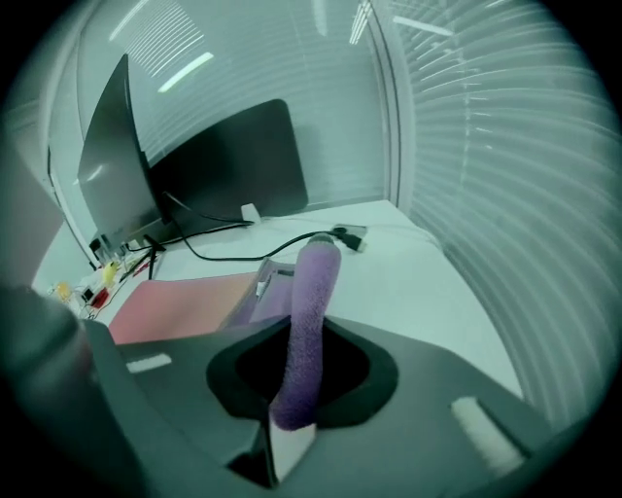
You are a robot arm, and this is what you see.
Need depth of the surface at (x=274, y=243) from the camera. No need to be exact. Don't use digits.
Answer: Twenty-nine centimetres.
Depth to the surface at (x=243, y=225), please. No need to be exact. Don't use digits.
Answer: Forty centimetres.
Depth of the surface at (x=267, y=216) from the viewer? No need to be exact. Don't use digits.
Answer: Thirty-seven centimetres.
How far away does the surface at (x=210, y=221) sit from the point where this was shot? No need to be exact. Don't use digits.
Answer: Thirty-nine centimetres.
